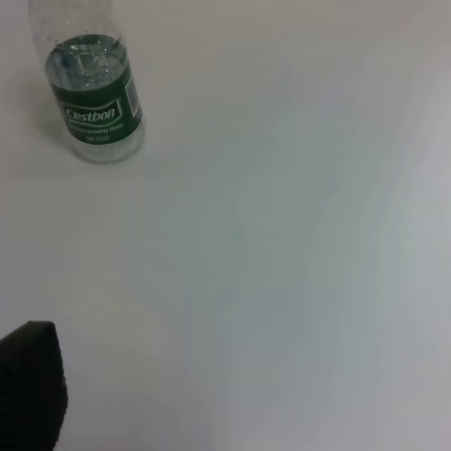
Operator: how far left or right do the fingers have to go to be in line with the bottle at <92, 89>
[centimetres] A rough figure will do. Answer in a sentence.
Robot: The arm's lateral step to align the jaws with the bottle at <92, 89> is 12 cm left.
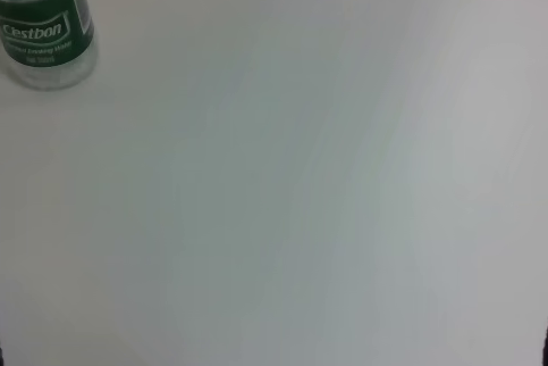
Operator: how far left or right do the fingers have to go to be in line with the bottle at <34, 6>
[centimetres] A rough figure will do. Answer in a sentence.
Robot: The arm's lateral step to align the jaws with the bottle at <34, 6> is 12 cm left.
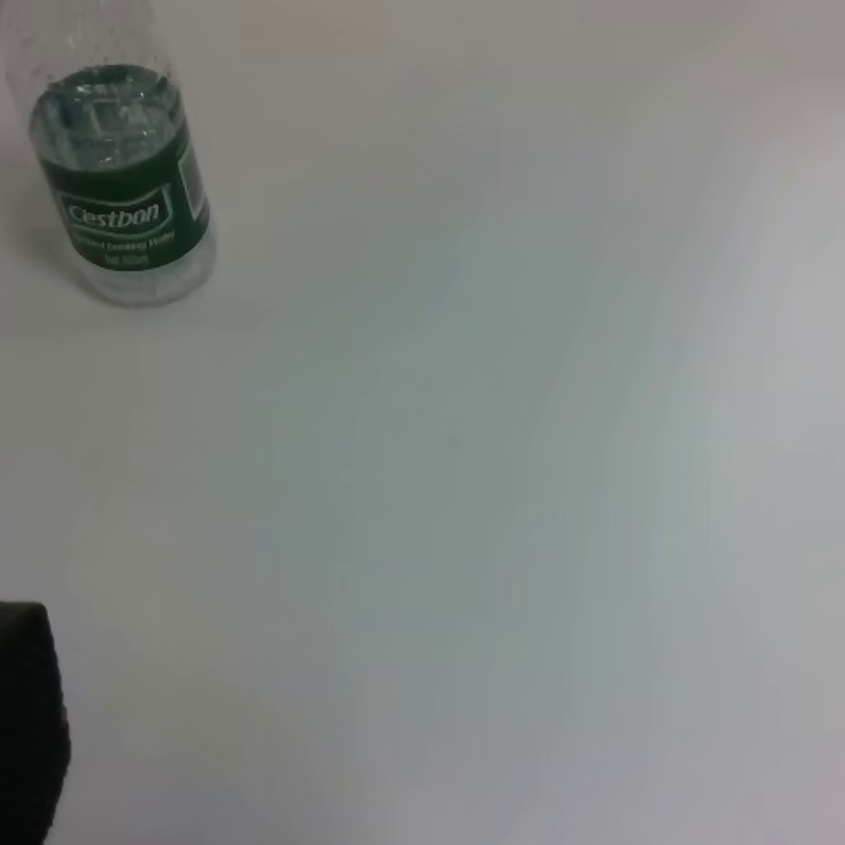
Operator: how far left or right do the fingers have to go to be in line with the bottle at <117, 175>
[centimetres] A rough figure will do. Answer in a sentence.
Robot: The arm's lateral step to align the jaws with the bottle at <117, 175> is 12 cm left.
